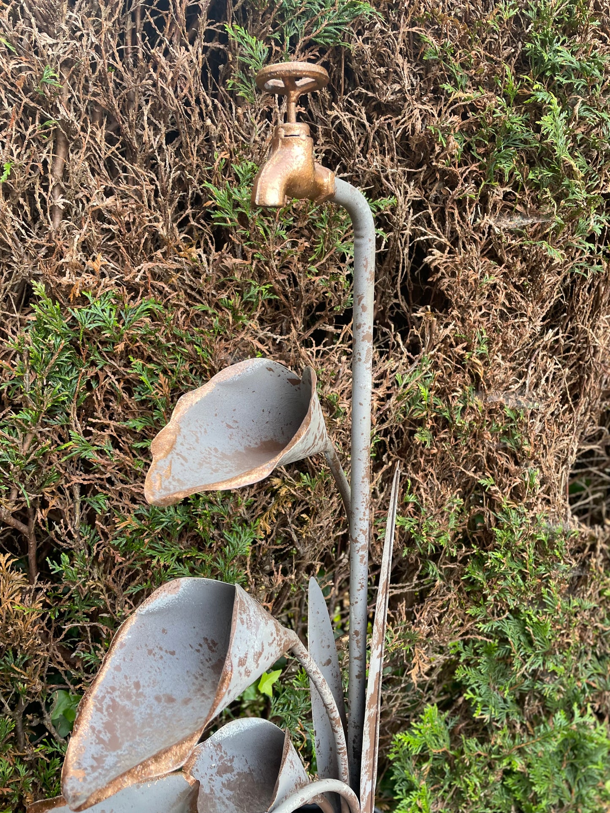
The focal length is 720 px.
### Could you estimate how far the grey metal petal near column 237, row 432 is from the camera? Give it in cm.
71.7 centimetres

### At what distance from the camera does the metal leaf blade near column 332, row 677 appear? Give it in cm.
88.7 centimetres

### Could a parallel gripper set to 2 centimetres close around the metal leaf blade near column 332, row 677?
no

